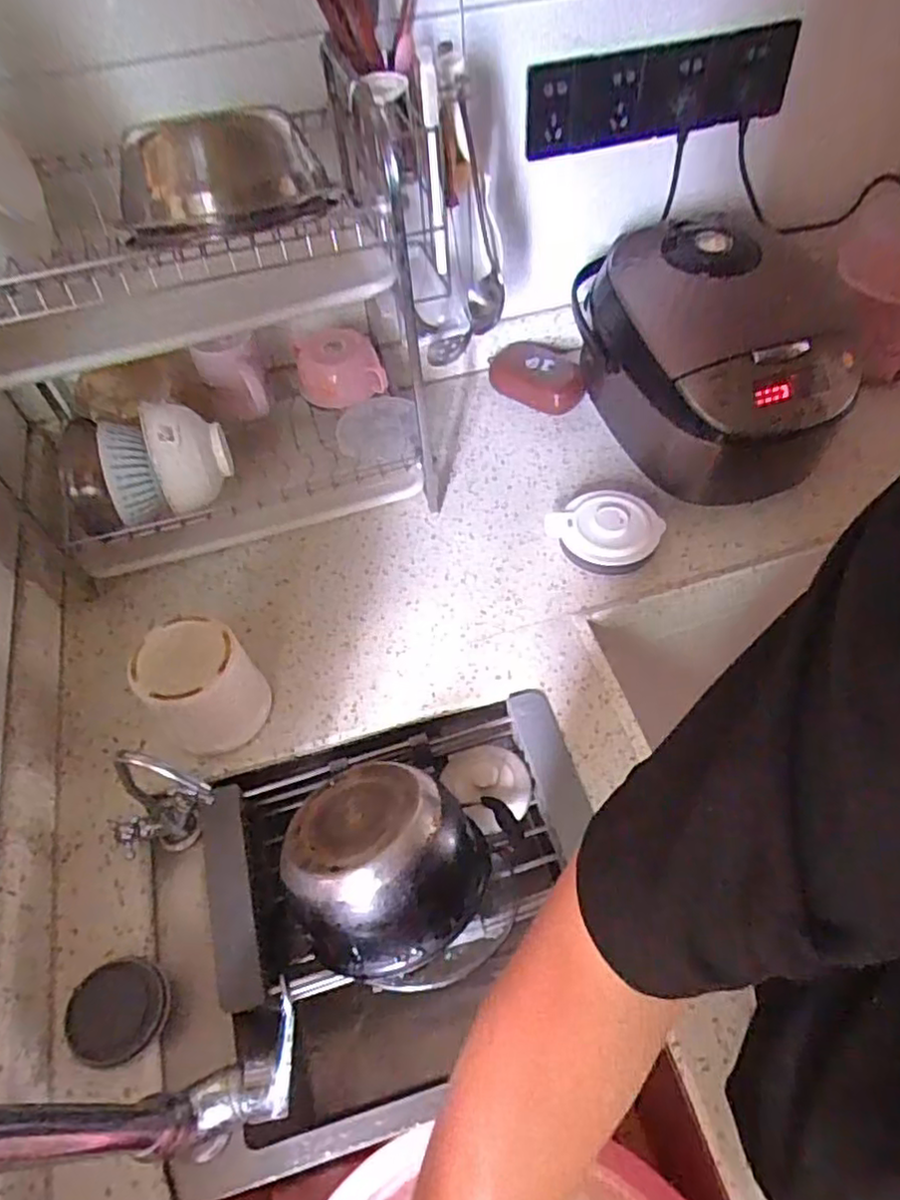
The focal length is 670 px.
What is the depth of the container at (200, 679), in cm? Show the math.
Edges: (155, 627), (241, 748)
True span ≈ 14.7 cm
Apparent span = √((241 - 155)² + (748 - 627)²) = 148 px
Distance from the camera = focal length · true span / apparent span = 670 · 14.7 / 148 = 66.5 cm
